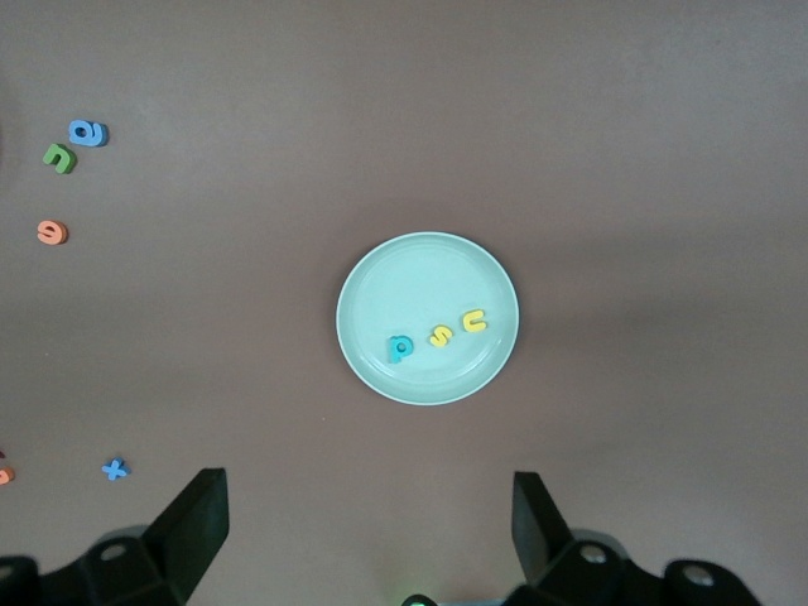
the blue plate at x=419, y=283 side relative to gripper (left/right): Right.
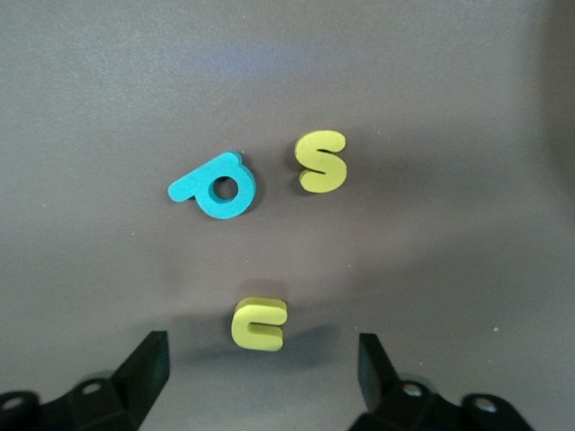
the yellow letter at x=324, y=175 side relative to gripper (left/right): Right.
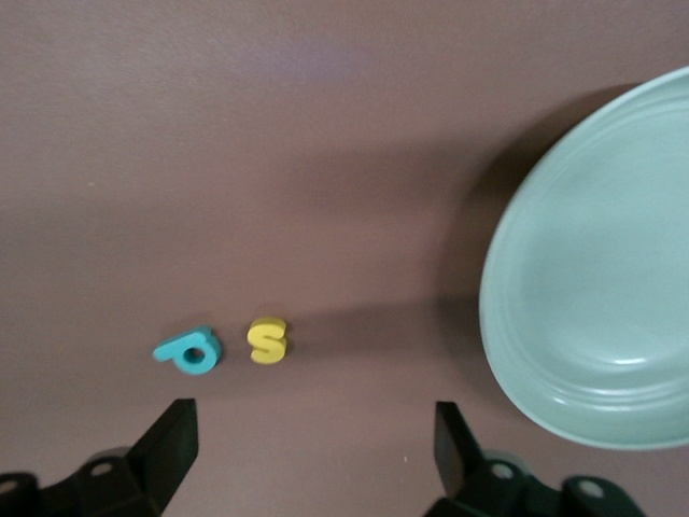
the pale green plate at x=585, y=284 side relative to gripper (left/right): Right.
